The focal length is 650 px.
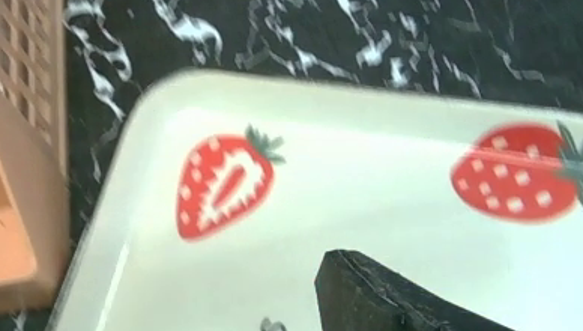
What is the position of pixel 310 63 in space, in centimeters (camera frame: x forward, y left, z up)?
(35.9, -0.8, 5.4)

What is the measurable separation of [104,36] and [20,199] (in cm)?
14.4

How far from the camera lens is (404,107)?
330mm

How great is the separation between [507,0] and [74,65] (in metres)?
0.238

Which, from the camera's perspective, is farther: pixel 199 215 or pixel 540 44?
pixel 540 44

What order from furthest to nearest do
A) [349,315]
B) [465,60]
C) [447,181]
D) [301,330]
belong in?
[465,60]
[447,181]
[301,330]
[349,315]

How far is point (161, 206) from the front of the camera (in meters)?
0.325

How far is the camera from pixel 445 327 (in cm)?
9.9

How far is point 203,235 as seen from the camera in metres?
0.316

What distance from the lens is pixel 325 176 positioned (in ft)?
1.065

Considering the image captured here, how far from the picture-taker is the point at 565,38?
13.77 inches

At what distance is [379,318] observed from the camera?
114mm

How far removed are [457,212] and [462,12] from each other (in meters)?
0.114

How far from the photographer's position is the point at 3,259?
319 mm

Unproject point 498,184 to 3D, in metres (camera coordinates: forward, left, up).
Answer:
(0.315, -0.090, -0.009)

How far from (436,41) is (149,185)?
16.5 centimetres

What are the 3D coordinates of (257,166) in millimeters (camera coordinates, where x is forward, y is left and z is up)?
(330, 18, -1)

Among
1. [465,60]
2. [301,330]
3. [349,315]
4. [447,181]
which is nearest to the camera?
[349,315]

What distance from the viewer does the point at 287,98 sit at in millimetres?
340

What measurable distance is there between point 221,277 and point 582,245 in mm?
154

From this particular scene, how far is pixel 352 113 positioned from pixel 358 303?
218 millimetres

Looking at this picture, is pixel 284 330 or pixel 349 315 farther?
pixel 284 330
